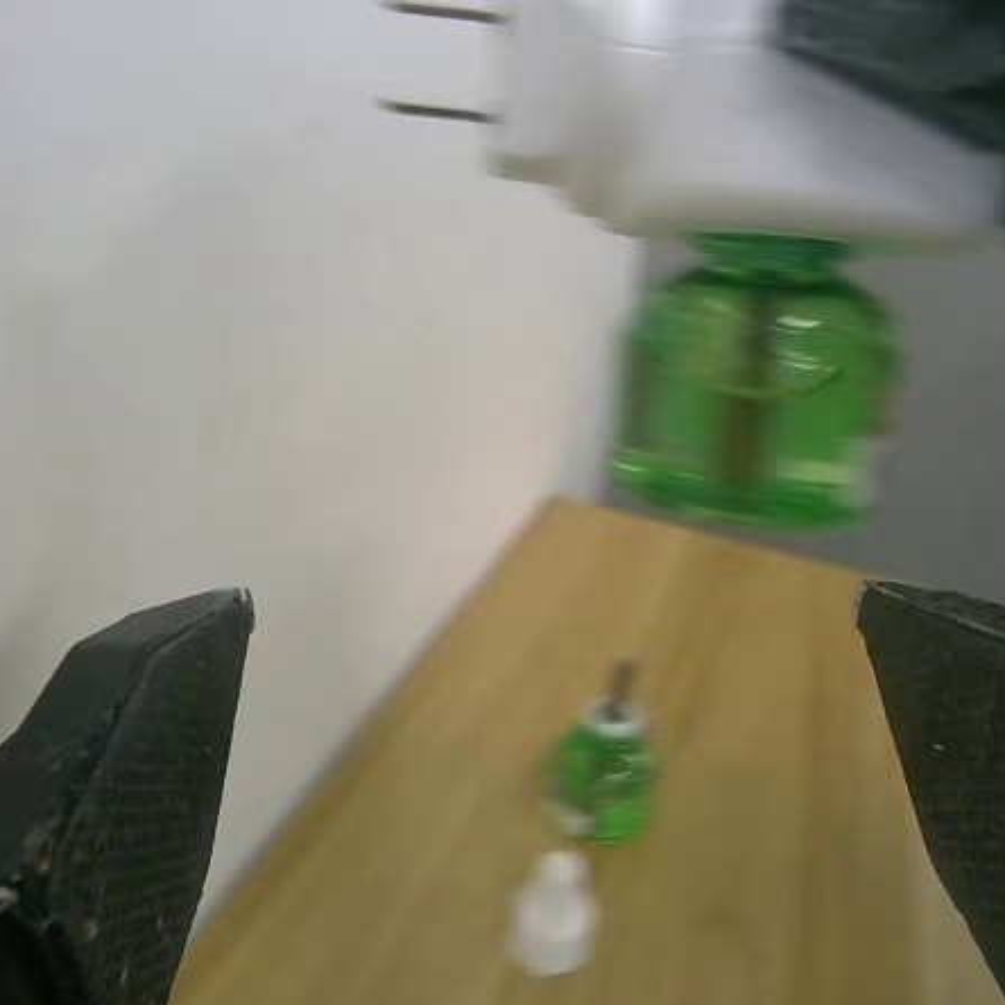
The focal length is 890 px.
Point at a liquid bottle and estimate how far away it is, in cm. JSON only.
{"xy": [600, 768], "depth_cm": 33.5}
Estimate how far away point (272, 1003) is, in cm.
28.2
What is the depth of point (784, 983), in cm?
29.4
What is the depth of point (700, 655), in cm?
45.9
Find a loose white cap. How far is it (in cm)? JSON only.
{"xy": [553, 917], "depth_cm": 29.5}
